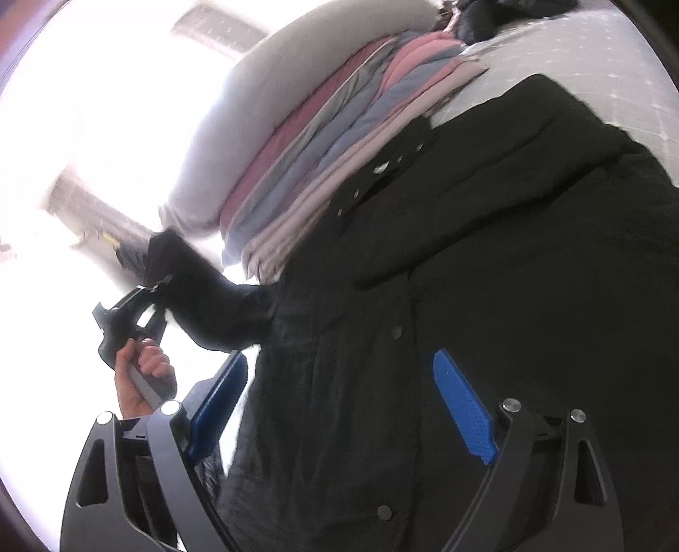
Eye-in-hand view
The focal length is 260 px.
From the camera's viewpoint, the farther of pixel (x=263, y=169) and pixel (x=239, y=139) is pixel (x=263, y=169).
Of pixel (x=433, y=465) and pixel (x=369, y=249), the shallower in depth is pixel (x=433, y=465).
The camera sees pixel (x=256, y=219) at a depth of 684mm.
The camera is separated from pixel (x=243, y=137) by 507mm.
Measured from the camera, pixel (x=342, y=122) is 525mm away.
